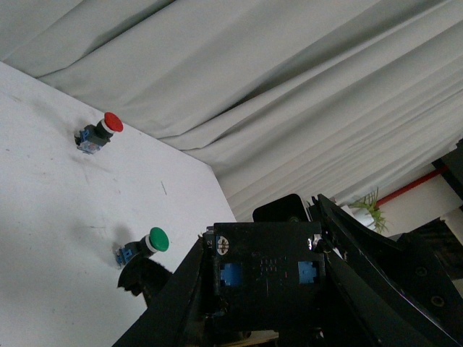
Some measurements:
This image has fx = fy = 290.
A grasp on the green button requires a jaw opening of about 0.038 metres.
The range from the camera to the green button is 0.423 metres.
